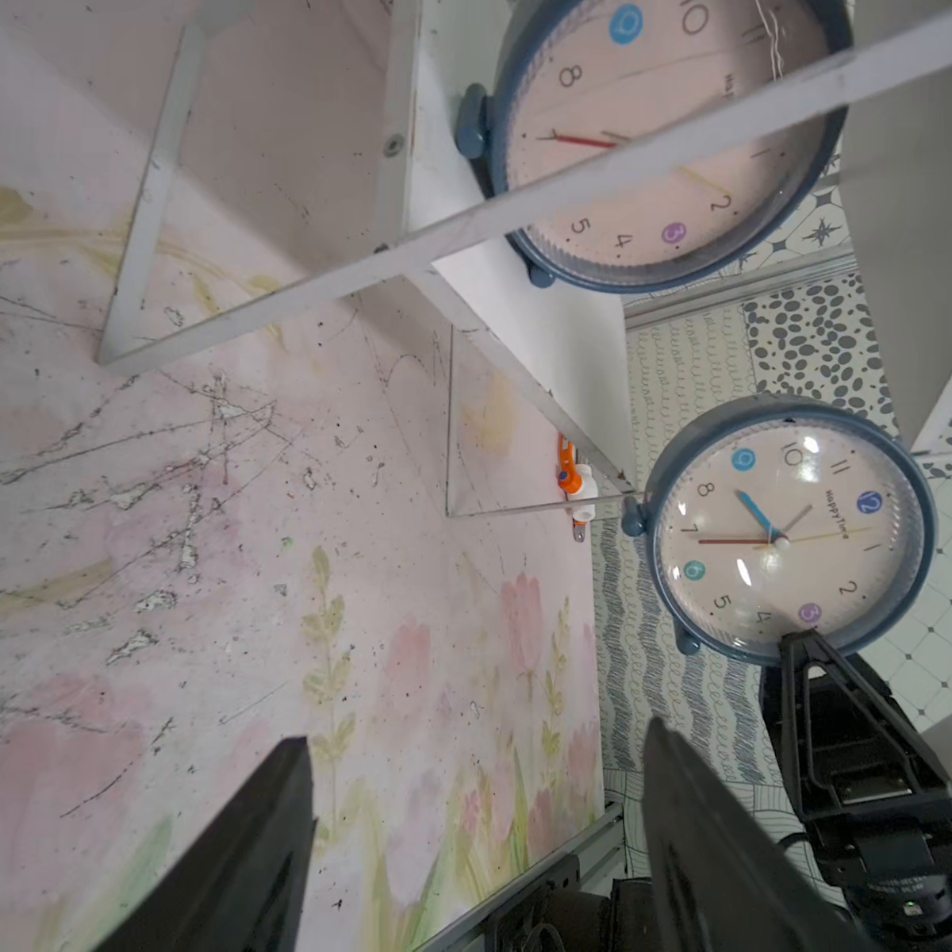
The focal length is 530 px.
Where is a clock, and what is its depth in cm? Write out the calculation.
Location: (785, 517)
Endpoints: (729, 403), (842, 652)
Apparent span = sqrt((842 - 729)^2 + (652 - 403)^2) = 273 px
Actual span: about 12.7 cm
Depth = focal length * actual span / apparent span = 530 * 12.7 / 273 = 24.7 cm
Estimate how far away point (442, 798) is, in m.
0.40
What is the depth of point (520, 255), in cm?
24.3
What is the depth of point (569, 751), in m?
0.63
